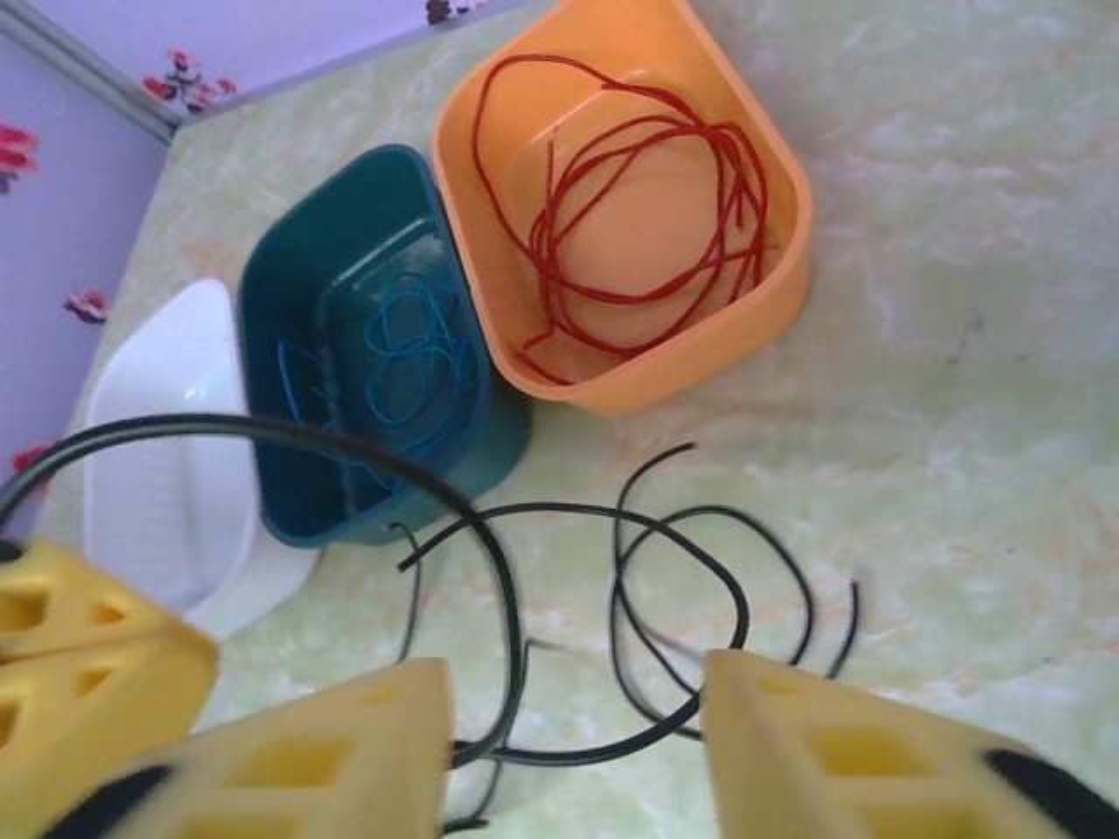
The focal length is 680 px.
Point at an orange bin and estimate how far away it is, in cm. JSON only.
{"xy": [651, 228], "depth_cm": 39.2}
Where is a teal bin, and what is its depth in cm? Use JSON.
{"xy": [362, 345], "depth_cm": 47.7}
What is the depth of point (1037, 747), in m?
0.244
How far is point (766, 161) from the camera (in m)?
0.323
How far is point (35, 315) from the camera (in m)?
0.688
